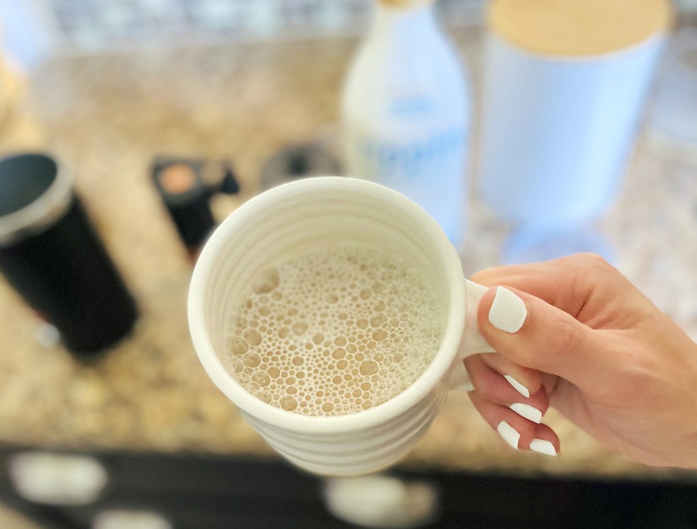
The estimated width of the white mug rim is four inches.
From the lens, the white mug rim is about twelve inches away.
